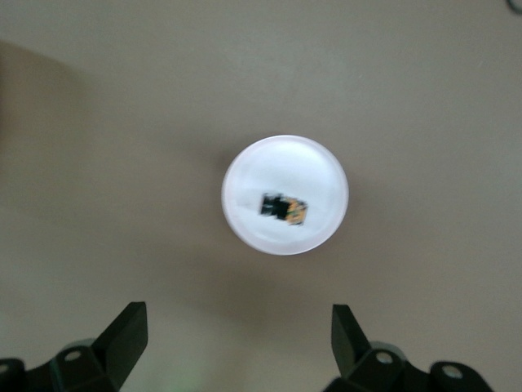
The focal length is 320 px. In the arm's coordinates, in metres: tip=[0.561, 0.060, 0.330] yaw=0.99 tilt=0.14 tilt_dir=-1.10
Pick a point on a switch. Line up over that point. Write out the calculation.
Switch: pixel (285, 208)
Spot straight below the gripper: (268, 185)
Gap right in the picture ≈ 0.025 m
Gap up in the picture ≈ -0.030 m
Picture right, in the arm's axes = (cos(yaw), sin(yaw)) = (cos(0.99), sin(0.99)) = (0.549, 0.836)
Picture up, in the arm's axes = (-sin(yaw), cos(yaw)) = (-0.836, 0.549)
Move = gap right × picture right + gap up × picture up = 0.025 × (0.549, 0.836) + (-0.030) × (-0.836, 0.549) = (0.039, 0.004) m
Target = tip + move = (0.561, 0.060) + (0.039, 0.004) = (0.600, 0.064) m
Distance to move = √(0.039² + 0.004²) = 0.039 m
Lined up before moving (within 0.02 m)? 0.039 ≥ 0.02, so no
